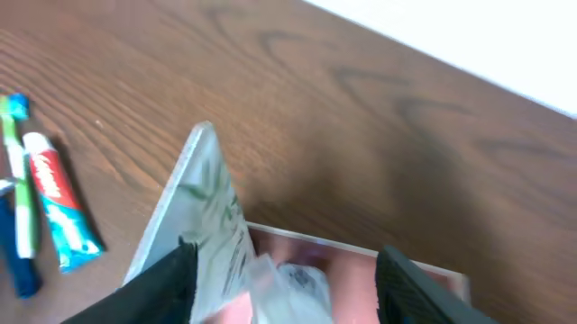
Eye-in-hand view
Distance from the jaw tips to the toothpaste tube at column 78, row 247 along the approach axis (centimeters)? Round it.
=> 13 centimetres
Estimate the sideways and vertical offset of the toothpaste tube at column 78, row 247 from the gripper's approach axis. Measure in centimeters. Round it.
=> left: 19 centimetres / down: 11 centimetres
